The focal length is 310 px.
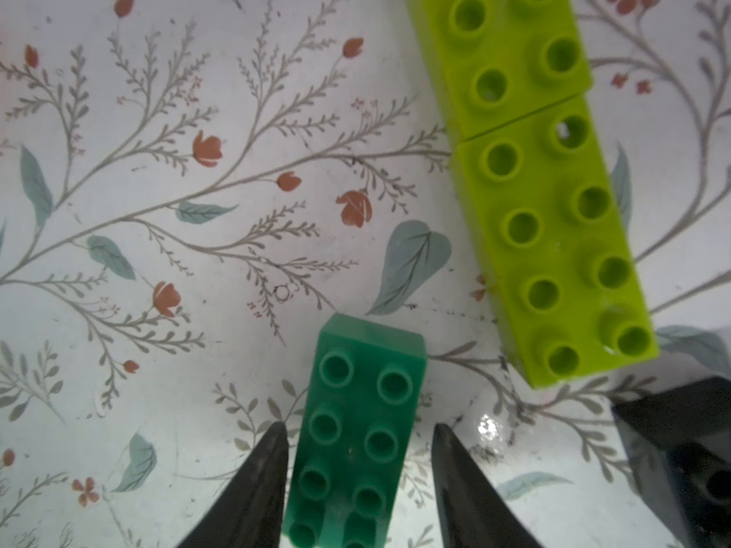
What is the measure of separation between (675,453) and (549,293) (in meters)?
0.051

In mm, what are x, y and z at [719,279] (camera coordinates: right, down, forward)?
(105, 1, 93)

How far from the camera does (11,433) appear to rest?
0.425ft

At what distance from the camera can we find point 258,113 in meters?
0.103

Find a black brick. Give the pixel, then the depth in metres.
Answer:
[722,465], 0.077 metres

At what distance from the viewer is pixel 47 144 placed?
11.4 cm

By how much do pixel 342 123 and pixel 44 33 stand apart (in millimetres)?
118

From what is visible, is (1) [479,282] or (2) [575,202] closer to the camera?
(2) [575,202]

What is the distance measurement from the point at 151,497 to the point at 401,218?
0.473 ft

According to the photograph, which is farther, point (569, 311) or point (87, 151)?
point (87, 151)

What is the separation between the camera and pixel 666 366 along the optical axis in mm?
97

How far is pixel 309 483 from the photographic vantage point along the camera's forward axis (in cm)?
9.0

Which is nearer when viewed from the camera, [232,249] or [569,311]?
[569,311]

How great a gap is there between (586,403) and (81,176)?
19.4 cm

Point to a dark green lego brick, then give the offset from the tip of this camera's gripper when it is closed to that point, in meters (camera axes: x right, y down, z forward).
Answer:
(370, 361), offset (0.003, -0.026, -0.010)

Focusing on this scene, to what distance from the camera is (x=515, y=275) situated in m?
0.080

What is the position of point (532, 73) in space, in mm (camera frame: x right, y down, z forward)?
(41, -46, 75)

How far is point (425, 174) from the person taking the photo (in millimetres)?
99

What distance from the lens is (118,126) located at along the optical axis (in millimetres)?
109
